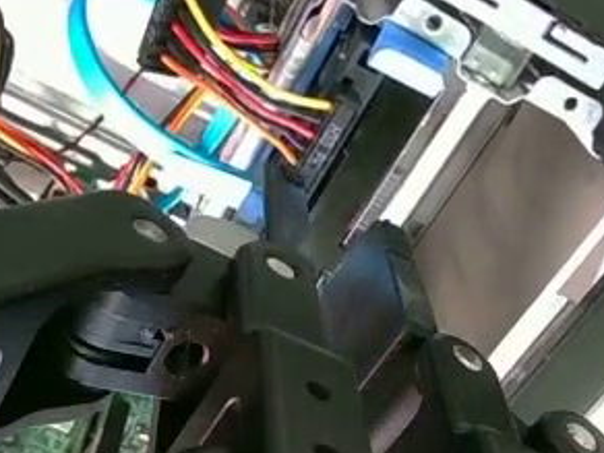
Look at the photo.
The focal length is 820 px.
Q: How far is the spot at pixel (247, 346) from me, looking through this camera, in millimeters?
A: 98 mm
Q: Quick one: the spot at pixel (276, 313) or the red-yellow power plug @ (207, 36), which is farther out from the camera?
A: the red-yellow power plug @ (207, 36)
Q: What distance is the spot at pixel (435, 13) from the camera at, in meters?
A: 0.177 m
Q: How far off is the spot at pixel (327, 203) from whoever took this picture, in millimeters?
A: 203 mm
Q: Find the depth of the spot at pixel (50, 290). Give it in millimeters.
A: 91 mm
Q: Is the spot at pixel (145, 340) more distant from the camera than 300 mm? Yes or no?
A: no
